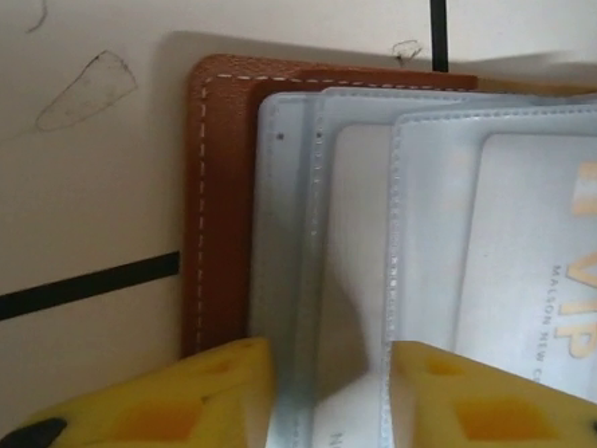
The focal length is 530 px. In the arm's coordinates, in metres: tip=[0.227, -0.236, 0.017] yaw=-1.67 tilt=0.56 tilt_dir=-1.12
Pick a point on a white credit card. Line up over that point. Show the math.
White credit card: at (580, 216)
Spot straight below the gripper: (327, 365)
Gap right in the image ≈ 0.054 m
Gap up in the image ≈ 0.022 m
Image right, in the arm's axes = (cos(yaw), sin(yaw)) = (cos(-1.67), sin(-1.67)) = (-0.099, -0.995)
Image up, in the arm's axes = (-sin(yaw), cos(yaw)) = (0.995, -0.099)
Move = gap right × image right + gap up × image up = 0.054 × (-0.099, -0.995) + 0.022 × (0.995, -0.099) = (0.017, -0.056) m
Goal = tip + move = (0.227, -0.236) + (0.017, -0.056) = (0.244, -0.292) m
Distance to move = √(0.017² + (-0.056)²) = 0.059 m
Lined up already (within 0.02 m)? 0.059 ≥ 0.02, so no
